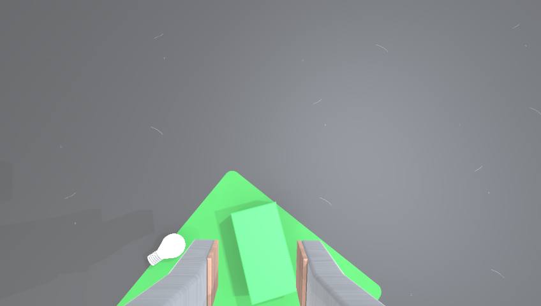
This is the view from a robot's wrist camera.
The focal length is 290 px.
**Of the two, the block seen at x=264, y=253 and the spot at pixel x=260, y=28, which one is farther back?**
The spot at pixel x=260, y=28.

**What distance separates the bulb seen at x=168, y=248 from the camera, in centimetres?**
Roughly 29.3 cm.

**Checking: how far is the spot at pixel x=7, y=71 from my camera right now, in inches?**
Roughly 13.4 in.

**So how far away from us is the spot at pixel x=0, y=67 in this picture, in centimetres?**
Roughly 34.1 cm.

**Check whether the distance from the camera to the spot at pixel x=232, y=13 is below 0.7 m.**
Yes.

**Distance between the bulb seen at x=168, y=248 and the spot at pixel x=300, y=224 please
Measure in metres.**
Roughly 0.143 m.

